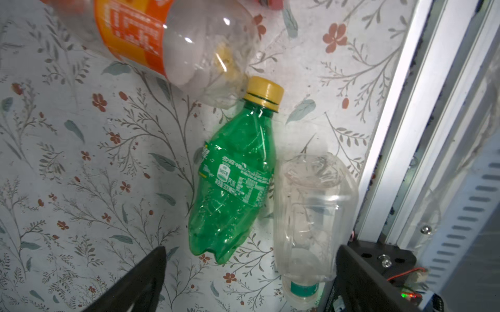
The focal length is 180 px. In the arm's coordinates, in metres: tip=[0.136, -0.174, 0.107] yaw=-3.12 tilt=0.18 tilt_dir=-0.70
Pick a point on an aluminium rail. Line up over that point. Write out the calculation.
Aluminium rail: at (406, 134)
Spot straight below the gripper: (258, 199)
Error right in the picture ≈ 0.129 m
Error up in the picture ≈ 0.042 m
Picture right, in the arm's axes = (cos(yaw), sin(yaw)) = (cos(-3.12), sin(-3.12)) = (-1.000, -0.022)
Picture up, in the arm's axes = (-sin(yaw), cos(yaw)) = (0.022, -1.000)
Move = error right * picture right + error up * picture up = 0.129 * (-1.000, -0.022) + 0.042 * (0.022, -1.000) = (-0.128, -0.045) m
Goal = tip + move = (0.136, -0.174) + (-0.128, -0.045) = (0.008, -0.219) m
Length of the move = sqrt((-0.128)^2 + (-0.045)^2) = 0.136 m
Already lined up (within 0.02 m)? 0.136 >= 0.02, so no
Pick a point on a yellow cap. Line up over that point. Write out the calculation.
Yellow cap: at (264, 92)
Spot straight below the gripper: (258, 199)
Error right in the picture ≈ 0.003 m
Error up in the picture ≈ 0.077 m
Picture right, in the arm's axes = (cos(yaw), sin(yaw)) = (cos(-3.12), sin(-3.12)) = (-1.000, -0.022)
Picture up, in the arm's axes = (-sin(yaw), cos(yaw)) = (0.022, -1.000)
Move = error right * picture right + error up * picture up = 0.003 * (-1.000, -0.022) + 0.077 * (0.022, -1.000) = (-0.001, -0.077) m
Goal = tip + move = (0.136, -0.174) + (-0.001, -0.077) = (0.135, -0.251) m
Length of the move = sqrt((-0.001)^2 + (-0.077)^2) = 0.077 m
Already lined up (within 0.02 m)? 0.077 >= 0.02, so no
